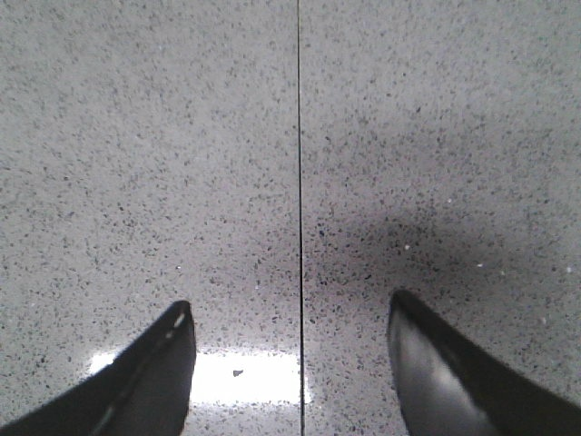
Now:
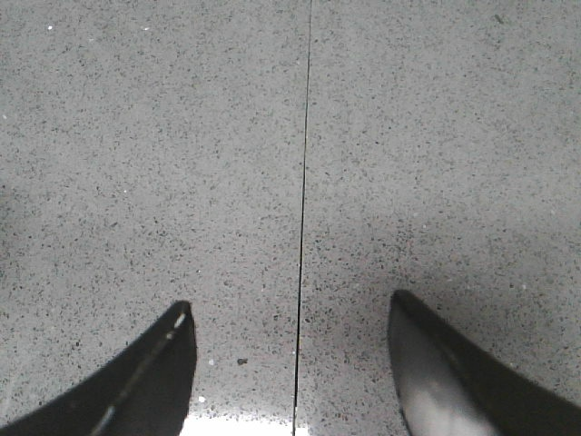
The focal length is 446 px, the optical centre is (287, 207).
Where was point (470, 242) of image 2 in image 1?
[505, 218]
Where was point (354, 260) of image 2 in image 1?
[365, 245]
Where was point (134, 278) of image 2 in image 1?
[102, 279]
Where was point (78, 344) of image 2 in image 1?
[43, 361]
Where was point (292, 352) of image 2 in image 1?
[296, 359]
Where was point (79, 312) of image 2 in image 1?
[40, 323]
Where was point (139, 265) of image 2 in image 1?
[106, 264]
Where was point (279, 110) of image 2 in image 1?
[263, 57]
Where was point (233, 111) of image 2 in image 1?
[206, 61]
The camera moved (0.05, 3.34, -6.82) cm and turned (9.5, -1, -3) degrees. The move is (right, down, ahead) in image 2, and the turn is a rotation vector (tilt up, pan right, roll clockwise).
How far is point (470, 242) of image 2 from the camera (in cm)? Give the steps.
In image 1: (505, 218)
Lens distortion: small
Corrected for the turn = (505, 218) rotated by (-9.5, 1, 3) degrees = (516, 305)
Parallax in y = 305 − 242 = 63 px
Pixels from centre = 305 − 207 = 98 px
Depth = (focal length × move down − pixels from centre × move ahead) / parallax = (446 × 3.34 − 98 × (-6.82)) / 63 = (1489.64 − (-668.36)) / 63 = 2158 / 63 = 34.3 cm
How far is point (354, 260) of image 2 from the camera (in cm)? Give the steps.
In image 1: (365, 245)
Lens distortion: small
Corrected for the turn = (365, 245) rotated by (-9.5, 1, 3) degrees = (371, 326)
Parallax in y = 326 − 260 = 66 px
Pixels from centre = 326 − 207 = 119 px
Depth = (focal length × move down − pixels from centre × move ahead) / parallax = (446 × 3.34 − 119 × (-6.82)) / 66 = (1489.64 − (-811.58)) / 66 = 2301.22 / 66 = 34.9 cm
